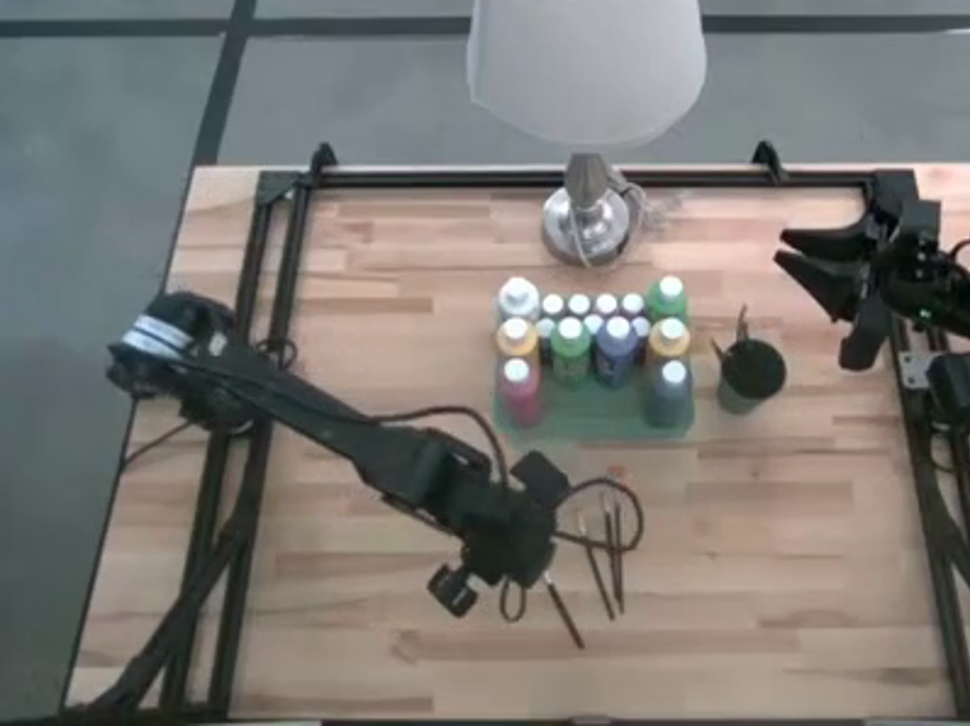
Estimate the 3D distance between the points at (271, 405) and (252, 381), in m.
0.026
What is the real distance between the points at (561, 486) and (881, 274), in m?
0.392
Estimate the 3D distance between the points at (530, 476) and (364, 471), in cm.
22.2
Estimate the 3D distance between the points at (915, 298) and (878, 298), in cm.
5.4
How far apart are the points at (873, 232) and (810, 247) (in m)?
0.057
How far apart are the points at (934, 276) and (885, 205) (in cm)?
11.4
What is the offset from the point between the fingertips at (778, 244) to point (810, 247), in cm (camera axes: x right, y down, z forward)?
3.2, 0.2, 0.8
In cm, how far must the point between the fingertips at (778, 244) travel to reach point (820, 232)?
4.0
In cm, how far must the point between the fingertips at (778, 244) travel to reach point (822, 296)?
6.1
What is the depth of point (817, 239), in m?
0.712
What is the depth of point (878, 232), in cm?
70.7
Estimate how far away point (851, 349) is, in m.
0.641
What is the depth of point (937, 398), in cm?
92.3
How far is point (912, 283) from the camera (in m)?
0.654
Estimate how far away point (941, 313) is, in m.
0.666
